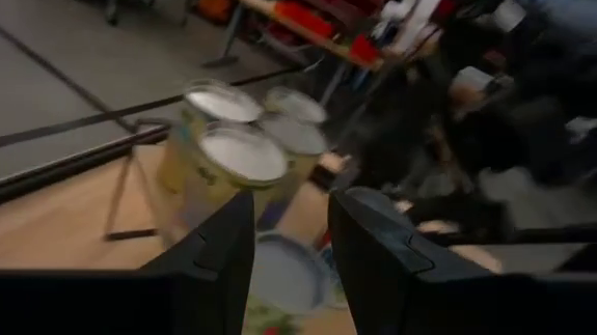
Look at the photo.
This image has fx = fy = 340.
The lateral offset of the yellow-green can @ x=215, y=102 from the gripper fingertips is 5.4 cm to the left.
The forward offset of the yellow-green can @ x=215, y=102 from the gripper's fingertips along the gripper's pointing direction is 18.4 cm.
